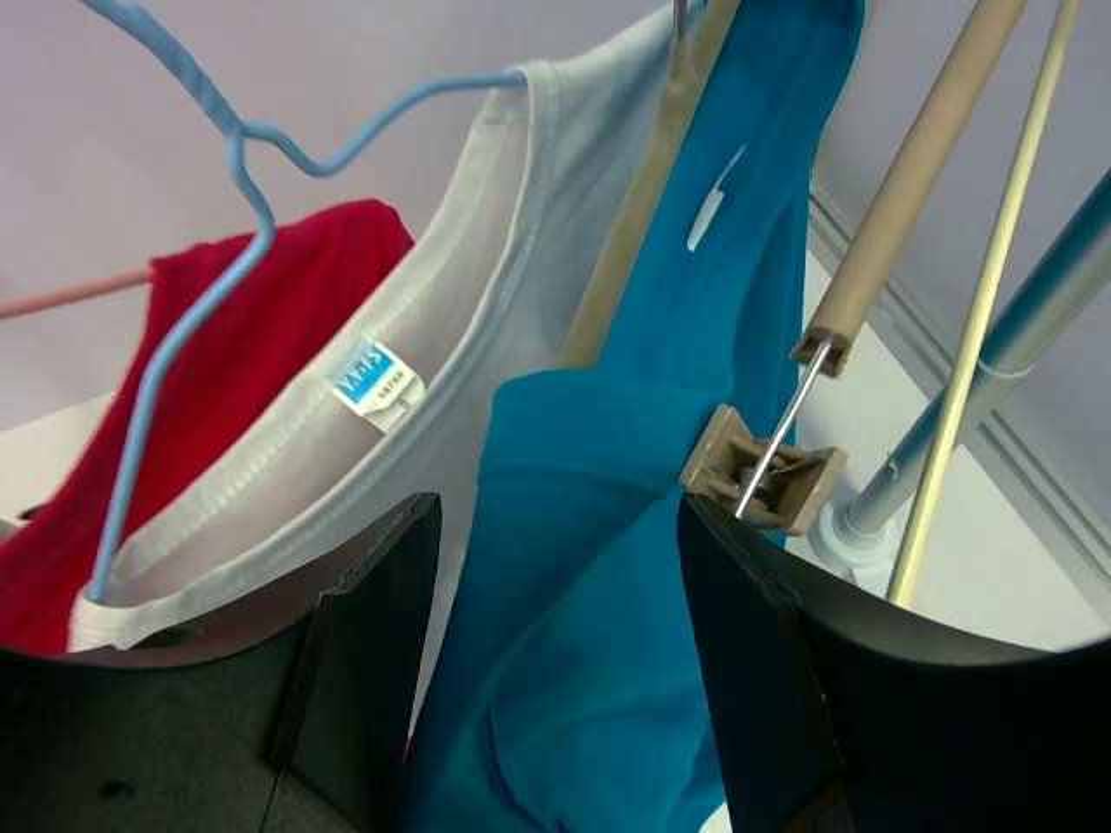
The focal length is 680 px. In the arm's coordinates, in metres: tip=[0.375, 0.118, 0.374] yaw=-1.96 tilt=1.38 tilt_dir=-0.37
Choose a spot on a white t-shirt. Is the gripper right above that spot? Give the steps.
White t-shirt: pixel (473, 313)
Where the gripper would land: (564, 545)
Error right in the picture ~ -0.039 m
Error up in the picture ~ 0.111 m
Picture right, in the arm's axes = (cos(yaw), sin(yaw)) = (cos(-1.96), sin(-1.96)) = (-0.379, -0.925)
Picture up, in the arm's axes = (-sin(yaw), cos(yaw)) = (0.925, -0.379)
Move = error right * picture right + error up * picture up = -0.039 * (-0.379, -0.925) + 0.111 * (0.925, -0.379) = (0.117, -0.006) m
New position = tip + move = (0.375, 0.118) + (0.117, -0.006) = (0.492, 0.112) m
Distance to move = sqrt(0.117**2 + (-0.006)**2) = 0.117 m
Lined up (within 0.02 m)? 0.117 >= 0.02, so no
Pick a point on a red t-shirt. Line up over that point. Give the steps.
Red t-shirt: pixel (325, 261)
Where the gripper would land: (564, 545)
Error right in the picture ~ -0.104 m
Error up in the picture ~ 0.145 m
Picture right, in the arm's axes = (cos(yaw), sin(yaw)) = (cos(-1.96), sin(-1.96)) = (-0.379, -0.925)
Picture up, in the arm's axes = (-sin(yaw), cos(yaw)) = (0.925, -0.379)
Move = error right * picture right + error up * picture up = -0.104 * (-0.379, -0.925) + 0.145 * (0.925, -0.379) = (0.174, 0.041) m
New position = tip + move = (0.375, 0.118) + (0.174, 0.041) = (0.549, 0.159) m
Distance to move = sqrt(0.174**2 + 0.041**2) = 0.179 m
Lined up to begin with (within 0.02 m)? 0.179 >= 0.02, so no
